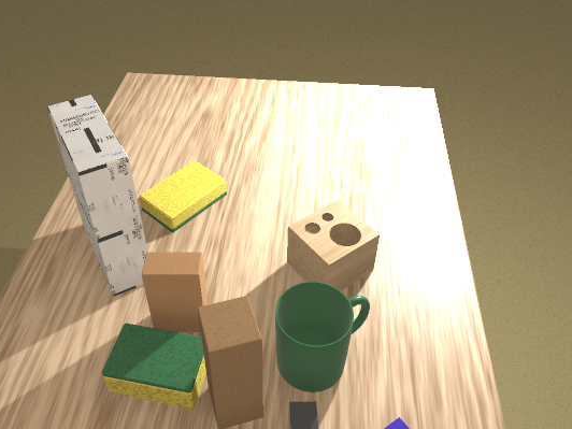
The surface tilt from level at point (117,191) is 90°.
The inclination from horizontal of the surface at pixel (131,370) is 0°.
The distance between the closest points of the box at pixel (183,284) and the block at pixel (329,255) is 13 centimetres.
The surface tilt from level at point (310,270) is 90°.
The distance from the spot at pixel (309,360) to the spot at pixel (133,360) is 19 centimetres.
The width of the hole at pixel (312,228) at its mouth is 2 centimetres.
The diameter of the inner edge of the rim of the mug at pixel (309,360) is 8 centimetres.
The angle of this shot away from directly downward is 45°.
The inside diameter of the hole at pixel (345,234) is 4 centimetres.
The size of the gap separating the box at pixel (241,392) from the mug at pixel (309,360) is 3 centimetres.
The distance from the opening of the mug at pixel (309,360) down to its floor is 9 centimetres.
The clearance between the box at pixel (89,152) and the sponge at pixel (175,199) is 3 centimetres.
